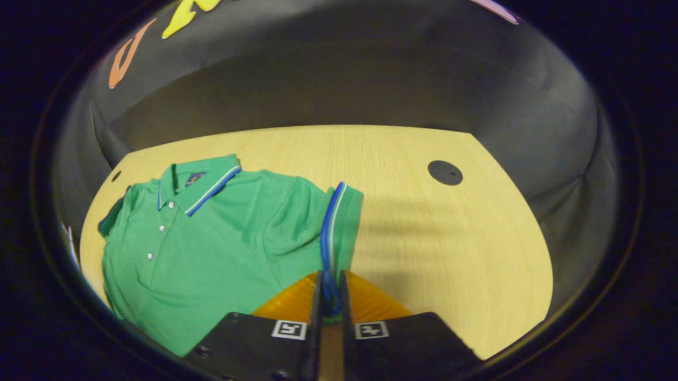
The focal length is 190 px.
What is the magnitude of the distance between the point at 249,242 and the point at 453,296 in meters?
0.200

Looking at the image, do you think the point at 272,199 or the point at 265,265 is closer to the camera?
the point at 265,265

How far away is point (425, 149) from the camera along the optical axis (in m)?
0.271

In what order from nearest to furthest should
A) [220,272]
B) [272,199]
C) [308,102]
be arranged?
1. [220,272]
2. [272,199]
3. [308,102]

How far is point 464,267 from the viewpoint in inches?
5.29

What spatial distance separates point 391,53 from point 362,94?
0.323 ft

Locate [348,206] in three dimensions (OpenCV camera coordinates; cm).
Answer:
(1.0, 1.8, 19.0)

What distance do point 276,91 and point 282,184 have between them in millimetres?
188

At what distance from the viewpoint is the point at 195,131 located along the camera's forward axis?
1.056ft

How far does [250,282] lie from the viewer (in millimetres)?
135

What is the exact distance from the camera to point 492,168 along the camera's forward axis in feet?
0.780

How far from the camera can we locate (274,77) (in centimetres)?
23.7

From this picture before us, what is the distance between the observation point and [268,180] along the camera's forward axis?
0.741ft

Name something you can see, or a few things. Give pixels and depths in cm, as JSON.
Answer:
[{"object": "green polo shirt", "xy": [221, 236], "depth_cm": 16.5}, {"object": "tabletop", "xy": [445, 172], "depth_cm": 23.0}, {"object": "wooden table", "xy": [426, 236], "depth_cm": 16.4}]

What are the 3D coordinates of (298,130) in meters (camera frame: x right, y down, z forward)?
(-0.074, -0.125, 0.323)

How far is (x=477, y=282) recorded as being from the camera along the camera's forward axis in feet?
0.393

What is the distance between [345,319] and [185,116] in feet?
1.560

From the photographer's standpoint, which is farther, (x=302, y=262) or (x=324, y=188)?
(x=324, y=188)
